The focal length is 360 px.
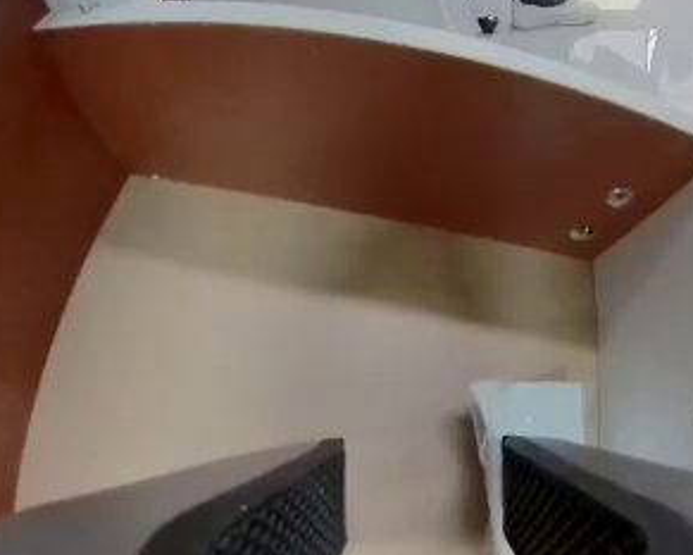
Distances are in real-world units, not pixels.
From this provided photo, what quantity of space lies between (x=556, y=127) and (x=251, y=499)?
13.6 centimetres

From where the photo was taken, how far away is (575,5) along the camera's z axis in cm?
86.9

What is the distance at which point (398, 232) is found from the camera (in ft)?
0.579

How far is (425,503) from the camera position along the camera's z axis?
0.134m

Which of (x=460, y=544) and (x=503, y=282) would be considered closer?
(x=460, y=544)

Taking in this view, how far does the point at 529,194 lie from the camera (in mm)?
135

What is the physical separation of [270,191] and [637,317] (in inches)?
7.30

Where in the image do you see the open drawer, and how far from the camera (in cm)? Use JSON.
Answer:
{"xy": [205, 310], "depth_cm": 16.8}

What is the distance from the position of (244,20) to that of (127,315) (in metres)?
0.140

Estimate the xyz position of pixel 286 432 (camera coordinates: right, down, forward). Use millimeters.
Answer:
(-26, 64, 147)

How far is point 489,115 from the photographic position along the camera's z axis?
10.8cm

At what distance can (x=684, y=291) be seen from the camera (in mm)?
96

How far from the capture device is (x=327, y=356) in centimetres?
15.8

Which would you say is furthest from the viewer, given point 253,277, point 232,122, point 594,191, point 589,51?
point 589,51

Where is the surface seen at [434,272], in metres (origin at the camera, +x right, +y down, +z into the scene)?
(0.042, -0.002, 0.168)

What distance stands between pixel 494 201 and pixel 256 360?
0.126 meters

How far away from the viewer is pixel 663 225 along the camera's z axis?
11.2cm

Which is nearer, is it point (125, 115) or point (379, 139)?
point (379, 139)
